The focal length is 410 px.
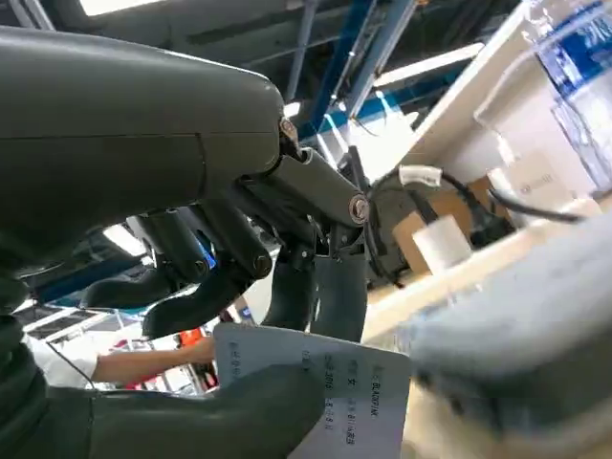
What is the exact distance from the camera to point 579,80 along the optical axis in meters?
0.33

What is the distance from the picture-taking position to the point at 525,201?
302mm

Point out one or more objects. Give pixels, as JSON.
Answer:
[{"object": "white printed card", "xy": [361, 400]}]

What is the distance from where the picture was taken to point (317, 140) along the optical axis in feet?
16.41

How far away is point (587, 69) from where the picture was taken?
0.32 metres

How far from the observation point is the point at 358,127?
4649 millimetres
